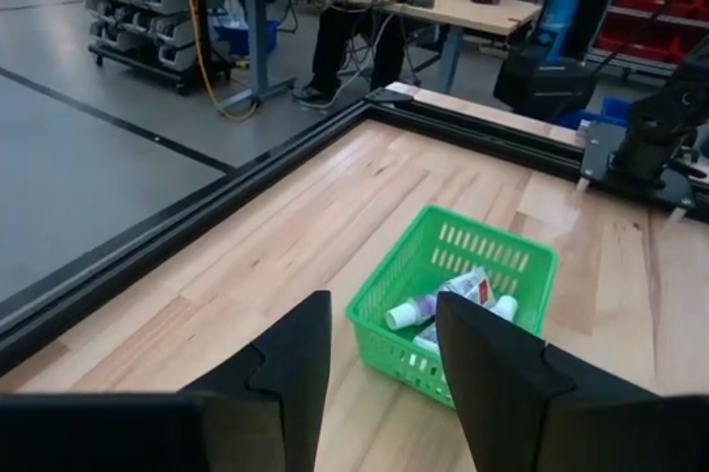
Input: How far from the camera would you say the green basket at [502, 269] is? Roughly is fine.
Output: approx. 0.36m
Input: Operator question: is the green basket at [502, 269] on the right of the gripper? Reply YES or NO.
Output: YES
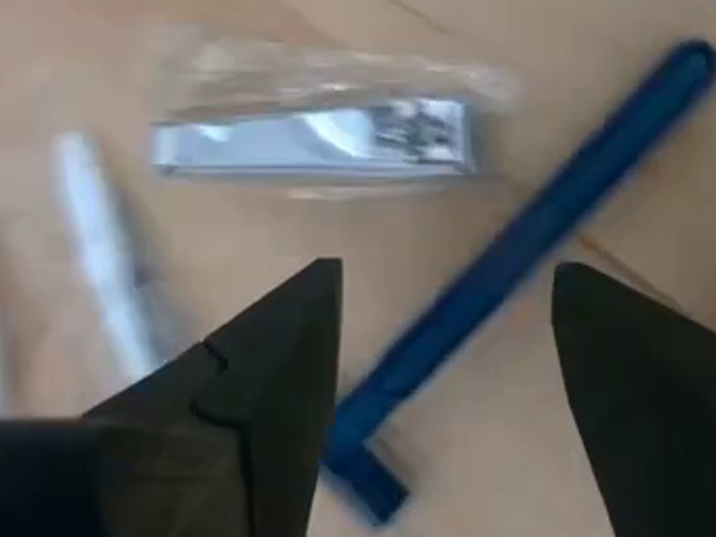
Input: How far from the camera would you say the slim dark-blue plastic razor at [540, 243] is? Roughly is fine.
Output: approx. 0.13m
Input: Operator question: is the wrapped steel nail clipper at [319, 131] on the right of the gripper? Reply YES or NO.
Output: NO
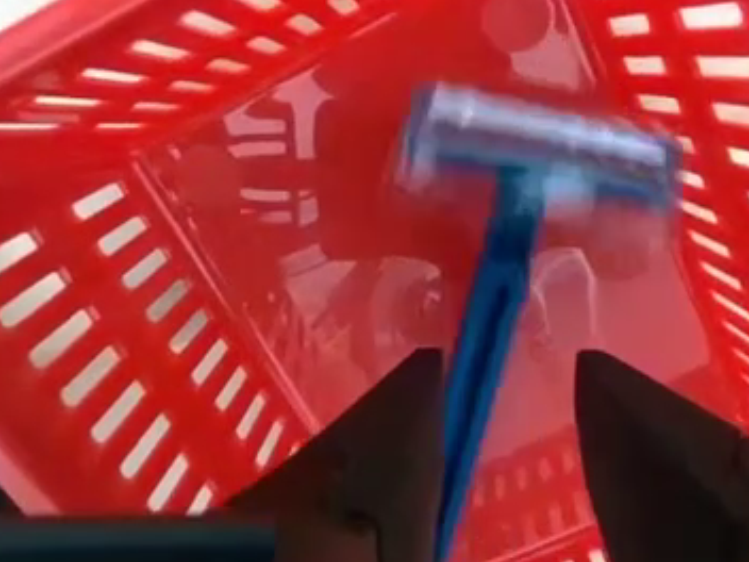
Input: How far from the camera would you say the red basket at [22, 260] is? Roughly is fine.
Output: approx. 0.11m
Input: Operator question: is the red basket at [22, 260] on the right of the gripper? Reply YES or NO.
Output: NO
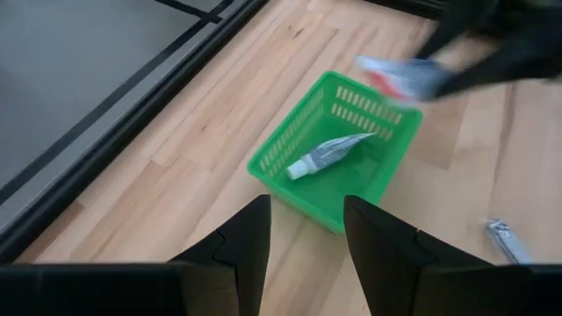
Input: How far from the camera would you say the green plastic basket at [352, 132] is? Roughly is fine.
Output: approx. 0.34m
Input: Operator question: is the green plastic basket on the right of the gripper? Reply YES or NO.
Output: YES
